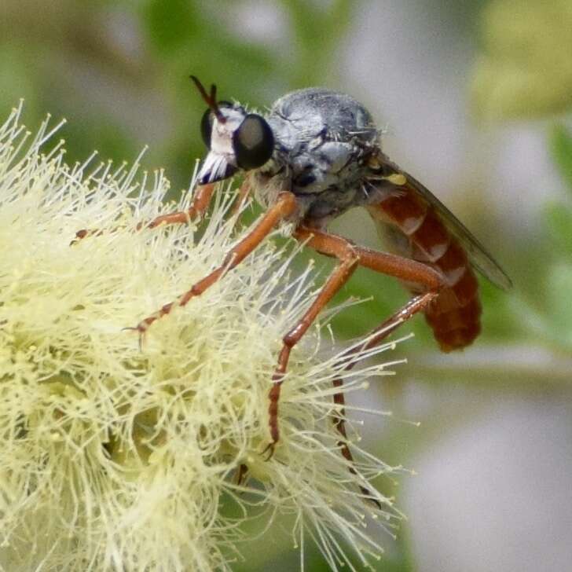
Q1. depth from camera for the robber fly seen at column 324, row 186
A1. Roughly 6.7 cm.

